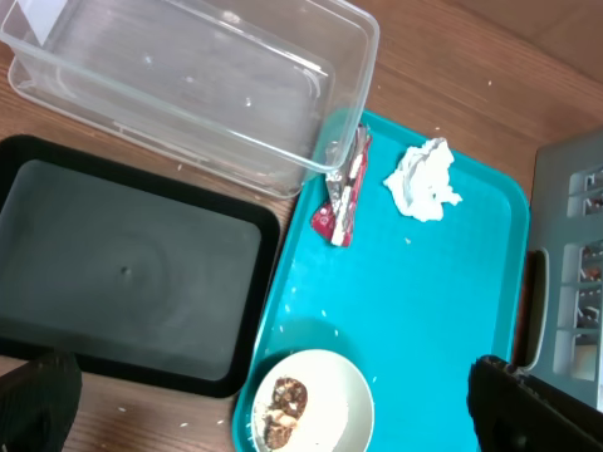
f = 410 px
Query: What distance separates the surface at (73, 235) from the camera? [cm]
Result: 37.8 centimeters.
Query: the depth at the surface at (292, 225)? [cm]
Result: 44.0 centimeters.
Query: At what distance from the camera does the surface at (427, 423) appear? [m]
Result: 0.460 meters.
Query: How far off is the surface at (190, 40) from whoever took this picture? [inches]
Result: 18.0 inches.
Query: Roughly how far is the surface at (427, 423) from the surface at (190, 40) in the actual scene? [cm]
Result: 50.7 centimeters.
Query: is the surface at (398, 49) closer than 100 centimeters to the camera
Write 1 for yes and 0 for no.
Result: 1
